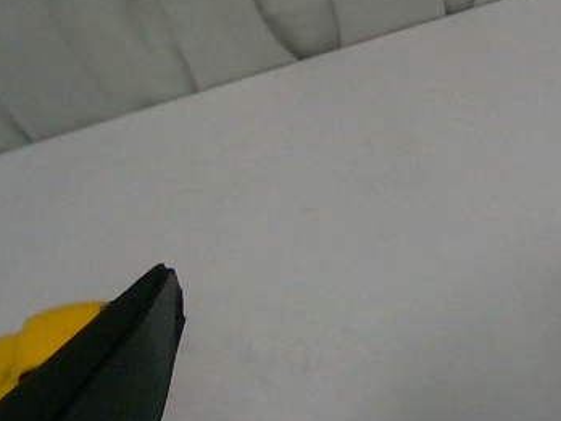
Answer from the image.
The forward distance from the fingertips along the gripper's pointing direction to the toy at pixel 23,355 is 0.15m.
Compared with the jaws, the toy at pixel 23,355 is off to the left.
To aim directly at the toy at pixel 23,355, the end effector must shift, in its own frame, down.
